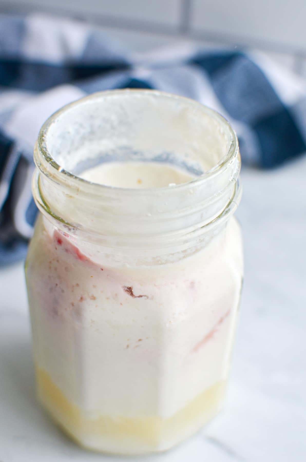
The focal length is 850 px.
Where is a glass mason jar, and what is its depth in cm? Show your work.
Position in the image: (134, 272)
Endpoints: (128, 452), (139, 92)
Span in the image = √((139 - 128)² + (452 - 92)²) = 360 px
Real span ≈ 13.0 cm
Distance from the camera = focal length × real span / span in the image = 850 × 13.0 / 360 = 30.7 cm
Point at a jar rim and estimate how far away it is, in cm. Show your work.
Position in the image: (102, 188)
Endpoints: (34, 152), (236, 138)
Span in the image = √((236 - 34)² + (152 - 138)²) = 202 px
Real span ≈ 6.9 cm
Distance from the camera = focal length × real span / span in the image = 850 × 6.9 / 202 = 29.0 cm
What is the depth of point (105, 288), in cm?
29.3
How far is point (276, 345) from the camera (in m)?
0.380
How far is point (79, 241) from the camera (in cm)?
29.3
